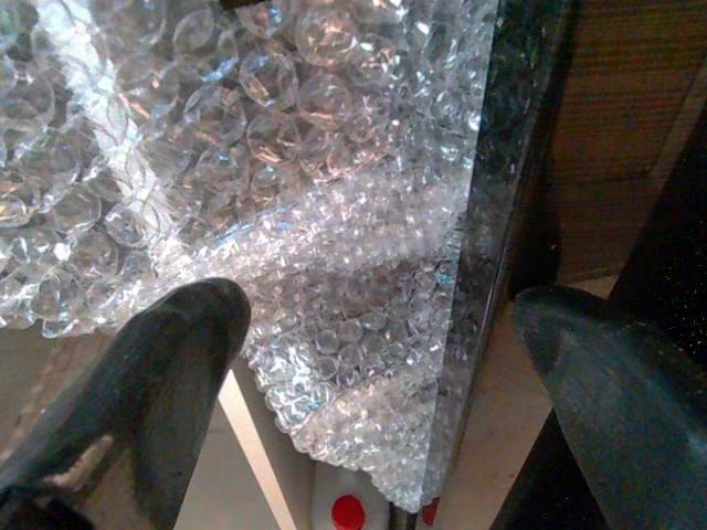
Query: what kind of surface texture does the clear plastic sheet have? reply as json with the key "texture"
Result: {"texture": "bubbly"}
Query: What's the distance from my viewpoint to the spot at (194, 124)? Reply in plain English.
Result: Estimated at 8.5 cm.
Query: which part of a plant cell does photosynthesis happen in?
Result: the chloroplast
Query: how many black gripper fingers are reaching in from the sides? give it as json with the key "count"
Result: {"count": 2}
Query: distance from camera to the spot at (186, 131)? Reply in plain English.
Result: The spot at (186, 131) sits about 8.6 cm away.
Query: Could you estimate how far the bubble wrap at pixel (275, 221) is from the camera? Reply in plain English.
Result: Close to 11.0 cm.
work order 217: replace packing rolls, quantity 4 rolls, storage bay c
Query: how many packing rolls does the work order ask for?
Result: the work order asks for 4 rolls.
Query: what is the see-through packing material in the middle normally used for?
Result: it's used to cushion and protect fragile things during shipping or storage.
